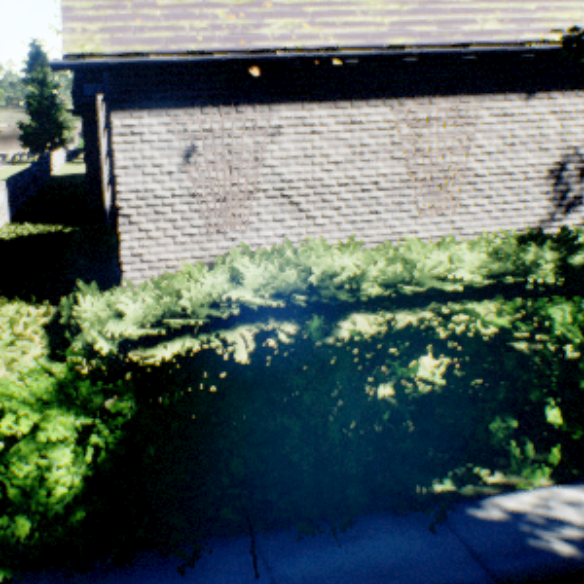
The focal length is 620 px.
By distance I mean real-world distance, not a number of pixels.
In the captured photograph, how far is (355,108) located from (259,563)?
639cm

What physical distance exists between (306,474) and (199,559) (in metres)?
1.21

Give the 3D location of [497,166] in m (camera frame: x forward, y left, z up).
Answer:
(10.34, -3.23, 2.09)

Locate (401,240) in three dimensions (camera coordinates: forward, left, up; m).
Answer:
(10.14, -1.68, 0.89)

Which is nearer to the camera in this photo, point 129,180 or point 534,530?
point 534,530

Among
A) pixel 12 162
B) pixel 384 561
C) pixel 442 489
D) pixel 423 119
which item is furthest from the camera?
pixel 12 162

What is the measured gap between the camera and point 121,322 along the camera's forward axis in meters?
8.38

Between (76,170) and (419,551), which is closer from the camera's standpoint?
(419,551)

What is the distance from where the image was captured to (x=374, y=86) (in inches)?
369

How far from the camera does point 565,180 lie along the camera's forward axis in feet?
35.3

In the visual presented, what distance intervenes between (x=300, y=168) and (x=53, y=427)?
18.2 feet

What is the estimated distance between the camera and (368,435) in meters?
7.25

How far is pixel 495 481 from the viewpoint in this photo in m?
7.12

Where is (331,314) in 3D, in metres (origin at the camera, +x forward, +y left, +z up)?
(9.35, -0.53, -0.26)

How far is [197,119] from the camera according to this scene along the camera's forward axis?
341 inches

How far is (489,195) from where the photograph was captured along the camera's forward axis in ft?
34.2

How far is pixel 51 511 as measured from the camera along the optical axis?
533 cm

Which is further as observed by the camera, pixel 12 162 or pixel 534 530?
pixel 12 162

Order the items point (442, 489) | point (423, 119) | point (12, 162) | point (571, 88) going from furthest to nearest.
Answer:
point (12, 162) → point (571, 88) → point (423, 119) → point (442, 489)

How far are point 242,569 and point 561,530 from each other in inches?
116

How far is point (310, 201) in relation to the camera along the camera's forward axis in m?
9.51

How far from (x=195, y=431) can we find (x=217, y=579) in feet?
3.96

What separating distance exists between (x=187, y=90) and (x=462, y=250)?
4.71m
